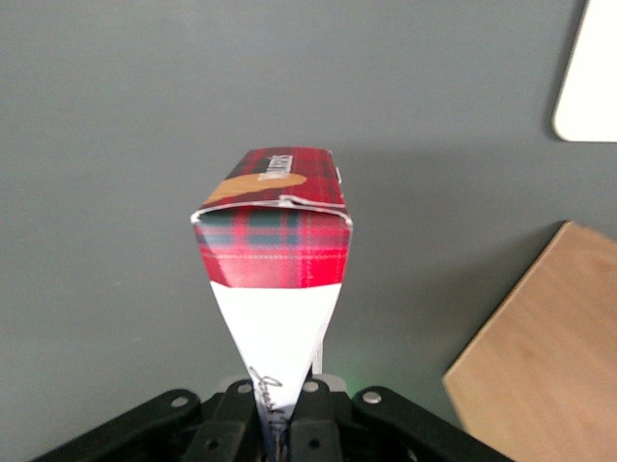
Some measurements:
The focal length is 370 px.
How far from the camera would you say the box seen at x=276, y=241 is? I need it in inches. 4.1 inches
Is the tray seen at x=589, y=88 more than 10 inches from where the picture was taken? yes
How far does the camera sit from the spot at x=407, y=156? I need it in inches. 20.2 inches
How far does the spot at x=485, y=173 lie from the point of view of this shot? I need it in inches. 20.9 inches
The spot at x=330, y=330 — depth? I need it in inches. 25.1 inches
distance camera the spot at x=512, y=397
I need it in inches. 20.2 inches
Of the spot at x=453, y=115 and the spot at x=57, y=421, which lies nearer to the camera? the spot at x=453, y=115
